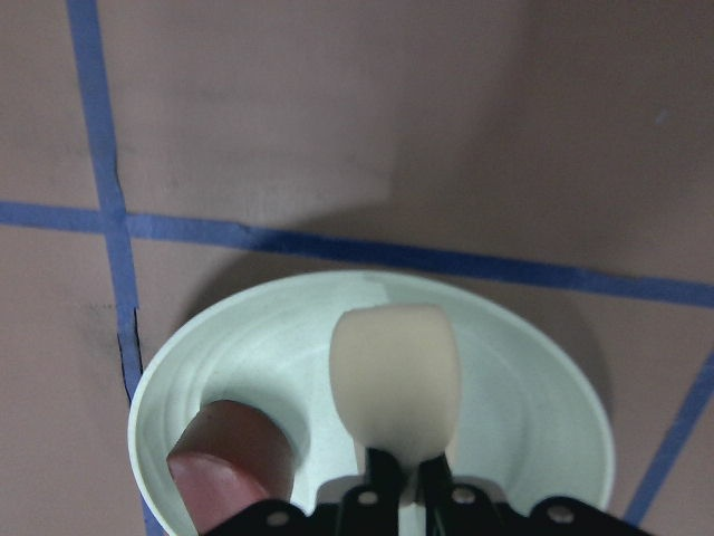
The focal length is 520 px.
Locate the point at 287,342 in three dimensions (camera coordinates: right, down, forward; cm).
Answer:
(-3.1, 3.1, 21.1)

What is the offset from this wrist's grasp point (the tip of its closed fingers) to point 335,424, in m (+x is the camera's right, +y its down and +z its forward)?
(-0.024, 0.012, 0.070)

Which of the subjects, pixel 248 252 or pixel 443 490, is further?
pixel 248 252

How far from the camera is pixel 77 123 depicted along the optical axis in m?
0.179

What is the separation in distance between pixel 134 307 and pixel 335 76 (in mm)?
126

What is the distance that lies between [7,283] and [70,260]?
0.109ft

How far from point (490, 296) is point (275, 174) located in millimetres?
92

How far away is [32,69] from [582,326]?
0.217m

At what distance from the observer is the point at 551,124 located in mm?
167

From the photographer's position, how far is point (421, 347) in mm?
150

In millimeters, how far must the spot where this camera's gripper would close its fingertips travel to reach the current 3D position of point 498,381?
67

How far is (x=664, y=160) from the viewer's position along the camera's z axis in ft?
0.555

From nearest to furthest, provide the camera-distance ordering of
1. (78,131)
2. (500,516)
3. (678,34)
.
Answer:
(500,516)
(678,34)
(78,131)

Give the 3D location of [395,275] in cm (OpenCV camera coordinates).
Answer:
(1.1, 0.3, 16.8)

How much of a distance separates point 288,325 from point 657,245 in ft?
0.460

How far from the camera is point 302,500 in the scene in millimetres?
255

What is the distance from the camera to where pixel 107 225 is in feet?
0.646

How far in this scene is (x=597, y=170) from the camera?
6.79 inches

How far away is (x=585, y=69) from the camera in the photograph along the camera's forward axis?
0.520 ft

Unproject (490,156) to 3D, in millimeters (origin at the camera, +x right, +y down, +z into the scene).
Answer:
(43, -37, 173)

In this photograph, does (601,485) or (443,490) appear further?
(601,485)

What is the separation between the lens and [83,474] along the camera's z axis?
0.869ft

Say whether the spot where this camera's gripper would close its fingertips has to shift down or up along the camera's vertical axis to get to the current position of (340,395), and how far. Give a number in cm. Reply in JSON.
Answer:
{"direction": "up", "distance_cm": 2.1}

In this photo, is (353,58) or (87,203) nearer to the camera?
(353,58)

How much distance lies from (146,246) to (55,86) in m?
0.062

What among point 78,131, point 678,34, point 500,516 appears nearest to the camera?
point 500,516

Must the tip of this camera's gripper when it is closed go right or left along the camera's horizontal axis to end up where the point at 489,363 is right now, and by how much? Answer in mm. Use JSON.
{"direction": "right", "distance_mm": 39}
